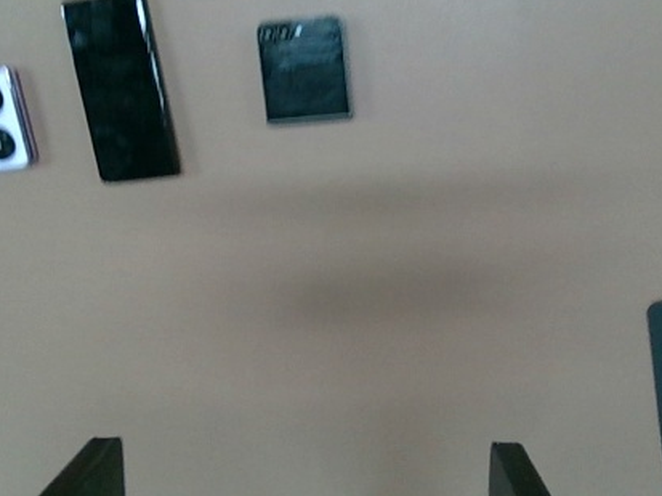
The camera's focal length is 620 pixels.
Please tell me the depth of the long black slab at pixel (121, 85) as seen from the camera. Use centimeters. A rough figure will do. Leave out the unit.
52
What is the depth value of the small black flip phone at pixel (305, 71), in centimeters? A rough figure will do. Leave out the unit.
50
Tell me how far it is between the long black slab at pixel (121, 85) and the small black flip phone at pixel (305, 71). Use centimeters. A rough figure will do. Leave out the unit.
16
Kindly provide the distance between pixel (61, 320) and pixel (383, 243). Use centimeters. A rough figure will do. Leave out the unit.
32
